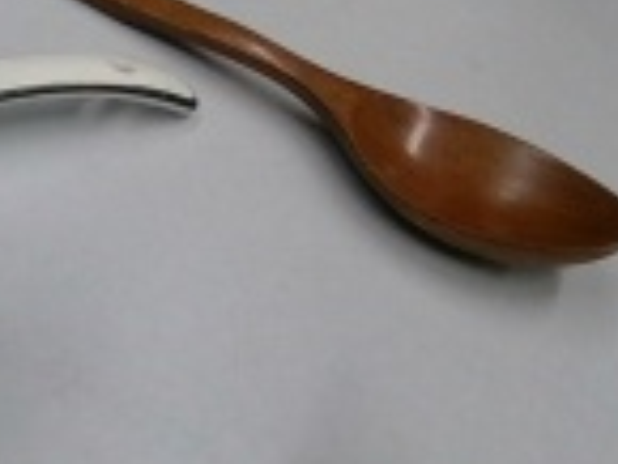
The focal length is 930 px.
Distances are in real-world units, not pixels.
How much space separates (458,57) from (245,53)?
0.072 meters

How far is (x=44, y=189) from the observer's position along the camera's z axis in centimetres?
19.4

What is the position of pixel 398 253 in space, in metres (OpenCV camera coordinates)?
(0.019, 0.005, 0.213)

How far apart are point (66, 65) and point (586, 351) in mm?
129

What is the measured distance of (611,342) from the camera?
0.698 ft

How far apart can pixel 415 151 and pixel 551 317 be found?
0.048 m

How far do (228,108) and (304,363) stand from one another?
76mm

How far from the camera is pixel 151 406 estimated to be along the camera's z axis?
6.52 inches

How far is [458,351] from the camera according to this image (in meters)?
0.198

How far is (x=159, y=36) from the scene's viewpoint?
24.1 centimetres

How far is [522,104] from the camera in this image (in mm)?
267

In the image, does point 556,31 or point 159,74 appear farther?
point 556,31

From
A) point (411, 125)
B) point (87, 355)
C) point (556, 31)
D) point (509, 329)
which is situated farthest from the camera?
point (556, 31)

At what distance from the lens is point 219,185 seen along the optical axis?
21.1 cm

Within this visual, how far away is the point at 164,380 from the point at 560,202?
102mm

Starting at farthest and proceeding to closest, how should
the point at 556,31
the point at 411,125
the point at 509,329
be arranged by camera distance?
the point at 556,31 > the point at 411,125 > the point at 509,329

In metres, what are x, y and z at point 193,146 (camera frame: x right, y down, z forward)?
(-0.027, -0.020, 0.217)

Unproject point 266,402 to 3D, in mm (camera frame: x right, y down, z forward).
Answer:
(-8, 32, 174)

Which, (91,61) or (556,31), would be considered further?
(556,31)

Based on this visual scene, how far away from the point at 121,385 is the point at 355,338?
0.051 meters

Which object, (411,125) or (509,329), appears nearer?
(509,329)

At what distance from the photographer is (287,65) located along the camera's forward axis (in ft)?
0.752

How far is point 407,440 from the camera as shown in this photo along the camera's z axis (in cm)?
17.8
